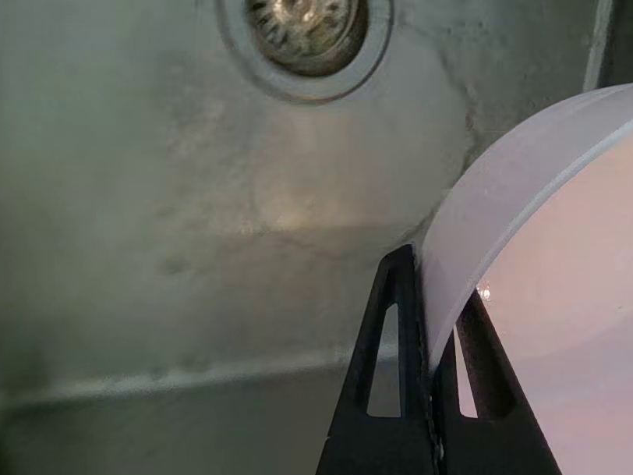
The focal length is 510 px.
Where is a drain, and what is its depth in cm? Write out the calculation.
Position in the image: (308, 44)
Edge pixels: (231, 51), (383, 51)
Size in the image = 383 - 231 = 152 px
Real size ~ 10.9 cm
Depth = focal length * real size / size in the image = 510 * 10.9 / 152 = 36.6 cm
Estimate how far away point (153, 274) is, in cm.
37.7
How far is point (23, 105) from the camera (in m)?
0.308
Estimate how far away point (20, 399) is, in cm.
37.3
